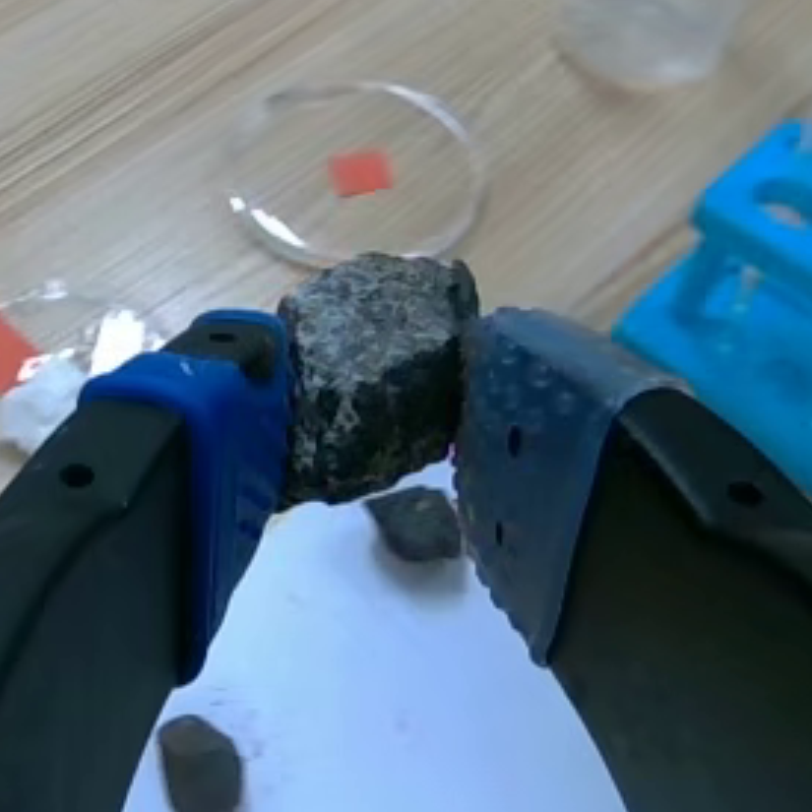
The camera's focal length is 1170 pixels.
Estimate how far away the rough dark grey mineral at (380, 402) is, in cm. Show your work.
Real span ~ 3.0 cm
Edge pixels: (376, 255), (383, 488)
Span in pixels = sqrt((383 - 376)**2 + (488 - 255)**2) = 233 px
Depth = focal length * real span / span in pixels = 1170 * 3.0 / 233 = 15.1 cm
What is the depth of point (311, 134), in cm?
43.2
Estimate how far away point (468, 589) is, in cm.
32.1
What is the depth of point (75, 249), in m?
0.40
